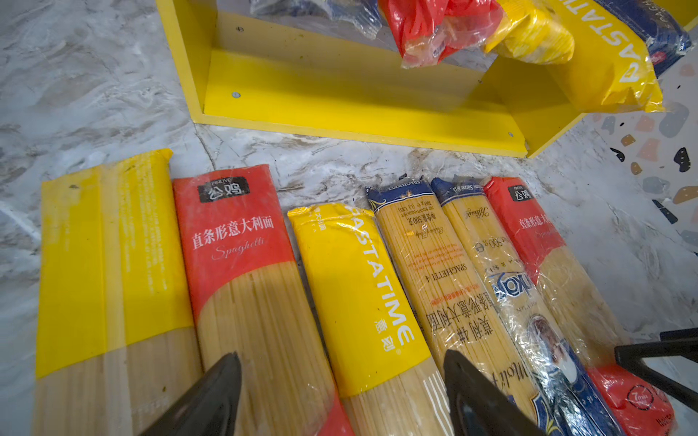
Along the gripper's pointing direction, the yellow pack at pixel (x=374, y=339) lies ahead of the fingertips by 71 millimeters.
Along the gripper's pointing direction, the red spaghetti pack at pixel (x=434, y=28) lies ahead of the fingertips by 133 millimeters.
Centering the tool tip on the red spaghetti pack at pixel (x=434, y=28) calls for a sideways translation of 61 millimeters to the right.
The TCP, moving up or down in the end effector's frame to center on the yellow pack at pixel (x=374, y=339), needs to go 67 millimeters down.
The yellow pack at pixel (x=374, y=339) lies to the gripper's right.
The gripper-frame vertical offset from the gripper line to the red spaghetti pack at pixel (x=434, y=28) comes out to 126 millimeters up.
